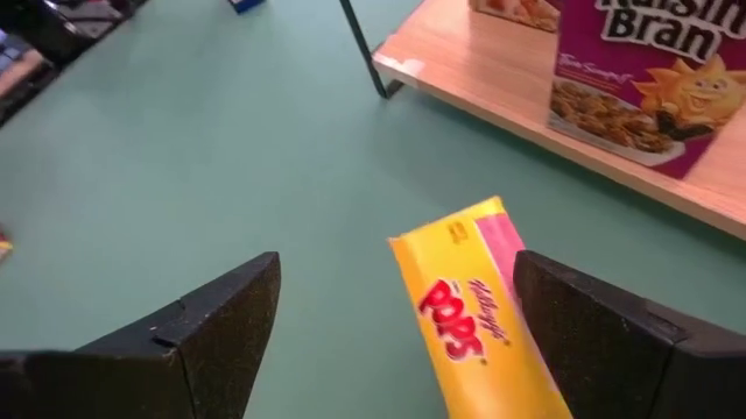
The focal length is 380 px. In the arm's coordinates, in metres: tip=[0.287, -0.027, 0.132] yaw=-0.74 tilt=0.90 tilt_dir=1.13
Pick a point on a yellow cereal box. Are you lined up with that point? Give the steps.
Yellow cereal box: at (457, 254)
Going straight down, the gripper lands at: (423, 290)
Error right in the picture ≈ 0.012 m
Error up in the picture ≈ 0.011 m
Picture right, in the arm's axes = (cos(yaw), sin(yaw)) = (cos(-0.74), sin(-0.74)) = (0.738, -0.674)
Picture up, in the arm's axes = (-sin(yaw), cos(yaw)) = (0.674, 0.738)
Move = error right × picture right + error up × picture up = 0.012 × (0.738, -0.674) + 0.011 × (0.674, 0.738) = (0.016, 0.000) m
Target = tip + move = (0.287, -0.027) + (0.016, 0.000) = (0.303, -0.027) m
Length of the move = √(0.016² + 0.000²) = 0.016 m
Lined up (within 0.02 m)? 0.016 < 0.02, so yes
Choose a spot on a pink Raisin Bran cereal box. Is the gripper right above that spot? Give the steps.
Pink Raisin Bran cereal box: at (648, 89)
Going straight down, the gripper lands at: (423, 290)
Error right in the picture ≈ 0.096 m
Error up in the picture ≈ 0.085 m
Picture right, in the arm's axes = (cos(yaw), sin(yaw)) = (cos(-0.74), sin(-0.74)) = (0.738, -0.674)
Picture up, in the arm's axes = (-sin(yaw), cos(yaw)) = (0.674, 0.738)
Move = error right × picture right + error up × picture up = 0.096 × (0.738, -0.674) + 0.085 × (0.674, 0.738) = (0.128, -0.002) m
Target = tip + move = (0.287, -0.027) + (0.128, -0.002) = (0.415, -0.029) m
Length of the move = √(0.128² + (-0.002)²) = 0.128 m
Lined up (within 0.02 m)? 0.128 ≥ 0.02, so no
